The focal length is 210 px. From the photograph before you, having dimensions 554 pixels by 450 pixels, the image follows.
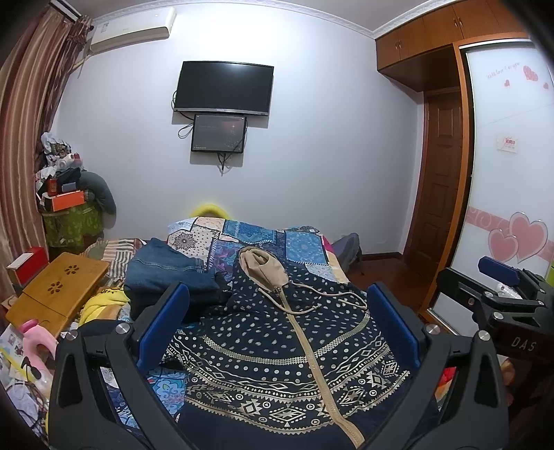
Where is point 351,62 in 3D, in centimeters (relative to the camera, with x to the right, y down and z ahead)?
(70.7, -155.0, 152.5)

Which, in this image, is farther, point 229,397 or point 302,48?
point 302,48

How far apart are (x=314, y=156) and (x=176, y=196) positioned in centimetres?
118.3

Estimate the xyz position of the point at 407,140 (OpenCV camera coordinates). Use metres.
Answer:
(1.433, -0.926, 1.915)

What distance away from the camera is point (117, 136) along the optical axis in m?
1.257

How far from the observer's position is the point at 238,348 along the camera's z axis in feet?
1.235

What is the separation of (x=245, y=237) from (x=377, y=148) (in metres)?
1.644

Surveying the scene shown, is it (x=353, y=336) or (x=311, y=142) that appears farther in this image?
(x=311, y=142)

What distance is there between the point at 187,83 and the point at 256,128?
671 mm

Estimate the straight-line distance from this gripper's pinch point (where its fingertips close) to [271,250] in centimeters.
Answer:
78.6

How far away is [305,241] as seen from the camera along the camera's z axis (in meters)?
1.030

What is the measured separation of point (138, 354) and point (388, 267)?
7.935 feet

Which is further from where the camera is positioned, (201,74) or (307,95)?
(307,95)

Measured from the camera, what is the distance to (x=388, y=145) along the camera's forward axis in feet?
6.135

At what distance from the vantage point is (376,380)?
235 millimetres

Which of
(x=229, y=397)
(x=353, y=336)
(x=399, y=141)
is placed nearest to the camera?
(x=229, y=397)

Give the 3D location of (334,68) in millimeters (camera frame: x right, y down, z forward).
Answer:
(523, -1419, 1517)

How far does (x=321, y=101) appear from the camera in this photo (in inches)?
62.67

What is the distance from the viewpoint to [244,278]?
0.609m

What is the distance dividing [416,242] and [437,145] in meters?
1.116

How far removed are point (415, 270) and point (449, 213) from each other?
0.761m

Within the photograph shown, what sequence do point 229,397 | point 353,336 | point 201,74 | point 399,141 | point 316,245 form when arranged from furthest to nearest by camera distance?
point 399,141, point 201,74, point 316,245, point 353,336, point 229,397

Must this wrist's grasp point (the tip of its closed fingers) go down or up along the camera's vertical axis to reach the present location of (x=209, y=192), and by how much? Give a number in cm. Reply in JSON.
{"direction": "up", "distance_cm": 28.4}

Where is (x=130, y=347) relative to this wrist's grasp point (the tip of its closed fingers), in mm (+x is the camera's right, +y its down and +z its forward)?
(-59, 15, -71)

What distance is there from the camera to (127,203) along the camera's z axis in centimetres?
143.9

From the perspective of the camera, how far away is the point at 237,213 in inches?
67.49

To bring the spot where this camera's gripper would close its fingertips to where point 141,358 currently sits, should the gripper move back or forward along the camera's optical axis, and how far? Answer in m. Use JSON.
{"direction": "back", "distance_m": 0.072}
